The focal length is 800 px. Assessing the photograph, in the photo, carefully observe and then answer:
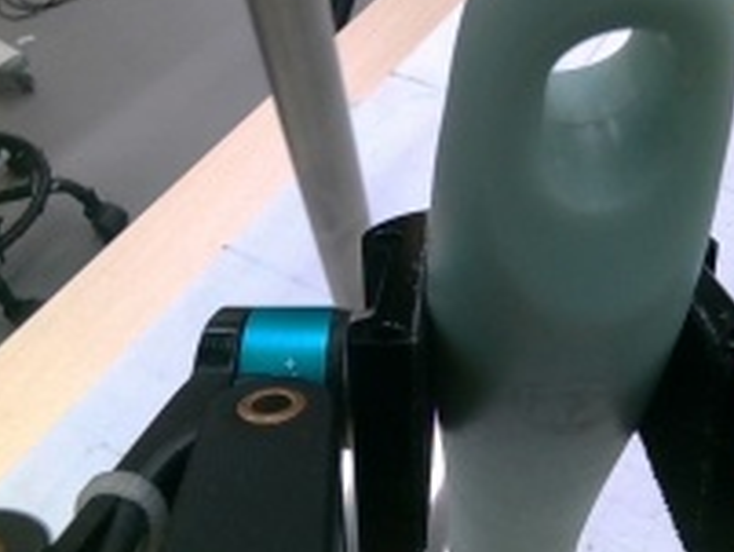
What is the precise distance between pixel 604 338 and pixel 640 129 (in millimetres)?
22

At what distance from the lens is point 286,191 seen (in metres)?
0.551

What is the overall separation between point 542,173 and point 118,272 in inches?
19.24

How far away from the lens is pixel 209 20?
5.803ft

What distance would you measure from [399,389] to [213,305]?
1.399ft

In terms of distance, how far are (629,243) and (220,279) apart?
453 mm

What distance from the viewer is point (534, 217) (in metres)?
0.074

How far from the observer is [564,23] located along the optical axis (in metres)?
0.062

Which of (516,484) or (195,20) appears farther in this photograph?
(195,20)

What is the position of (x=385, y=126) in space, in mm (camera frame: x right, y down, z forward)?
(15, -110, 582)

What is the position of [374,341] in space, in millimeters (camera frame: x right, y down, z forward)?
(1, 7, 84)

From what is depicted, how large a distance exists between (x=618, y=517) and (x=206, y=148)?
1256 mm

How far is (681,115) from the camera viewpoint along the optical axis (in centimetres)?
6.9

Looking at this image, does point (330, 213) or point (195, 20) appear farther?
point (195, 20)

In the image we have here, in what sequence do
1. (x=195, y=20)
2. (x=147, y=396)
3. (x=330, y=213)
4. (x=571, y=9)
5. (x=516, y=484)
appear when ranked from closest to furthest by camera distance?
(x=571, y=9) → (x=516, y=484) → (x=330, y=213) → (x=147, y=396) → (x=195, y=20)

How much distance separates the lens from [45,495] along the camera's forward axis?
1.423ft

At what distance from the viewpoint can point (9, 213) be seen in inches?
56.24

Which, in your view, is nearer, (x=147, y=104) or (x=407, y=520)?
(x=407, y=520)

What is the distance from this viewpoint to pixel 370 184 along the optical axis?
54.6cm

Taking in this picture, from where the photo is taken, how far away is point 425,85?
0.604 m

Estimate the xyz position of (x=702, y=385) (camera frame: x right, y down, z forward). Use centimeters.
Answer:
(3.6, 1.2, 8.2)

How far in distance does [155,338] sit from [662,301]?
0.438m

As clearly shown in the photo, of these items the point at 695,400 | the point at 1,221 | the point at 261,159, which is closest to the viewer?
the point at 695,400
